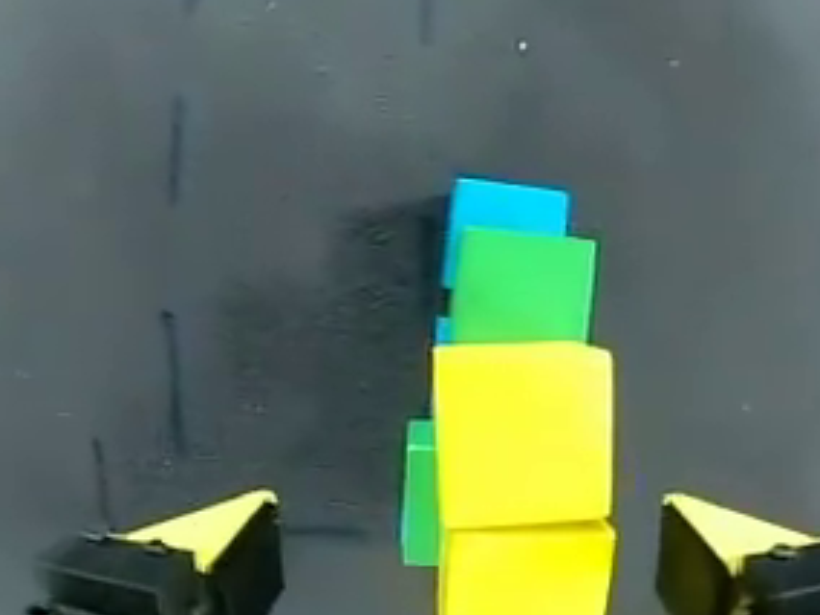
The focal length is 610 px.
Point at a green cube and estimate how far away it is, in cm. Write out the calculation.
Position in the image: (526, 281)
Edge pixels: (458, 284), (594, 294)
Apparent size = sqrt((594 - 458)^2 + (294 - 284)^2) = 136 px
Actual size: about 3.0 cm
Depth = focal length * actual size / apparent size = 610 * 3.0 / 136 = 13.5 cm
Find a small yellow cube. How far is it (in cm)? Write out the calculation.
Position in the image: (518, 408)
Edge pixels: (437, 437), (610, 437)
Apparent size = 610 - 437 = 173 px
Actual size: about 3.0 cm
Depth = focal length * actual size / apparent size = 610 * 3.0 / 173 = 10.6 cm
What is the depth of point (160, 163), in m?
0.181
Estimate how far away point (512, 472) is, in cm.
10.0
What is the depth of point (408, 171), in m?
0.188
